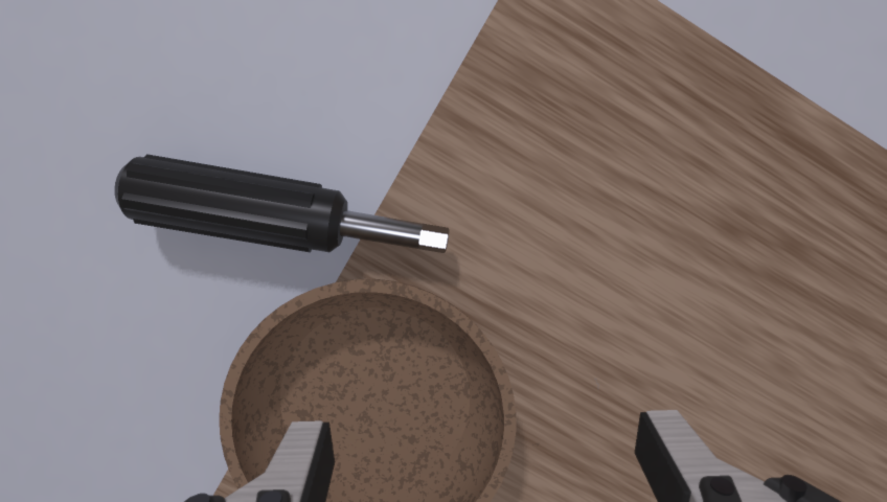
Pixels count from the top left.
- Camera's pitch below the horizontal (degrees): 83 deg
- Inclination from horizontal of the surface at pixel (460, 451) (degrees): 50 deg
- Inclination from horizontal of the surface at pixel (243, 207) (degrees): 4 deg
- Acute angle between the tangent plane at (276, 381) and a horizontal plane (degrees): 49 deg
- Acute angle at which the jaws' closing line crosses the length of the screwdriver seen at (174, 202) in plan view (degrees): 11 deg
